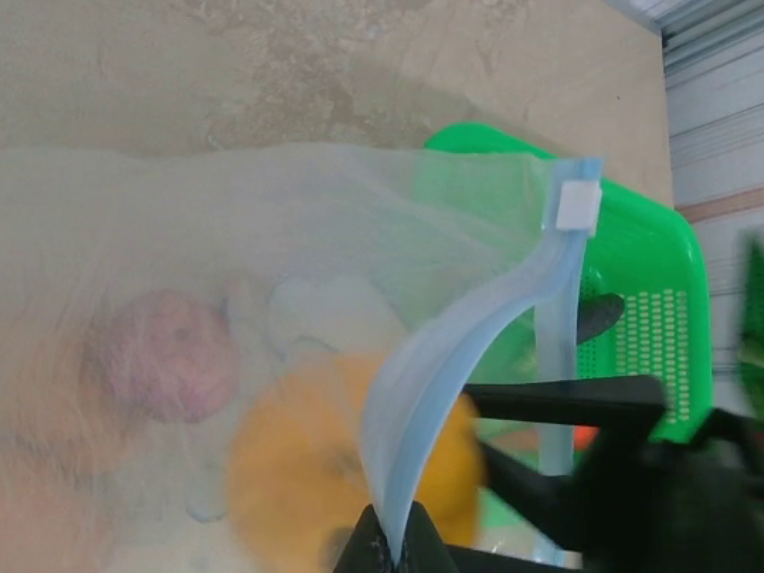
the pink ball grip opening = 0.084 m
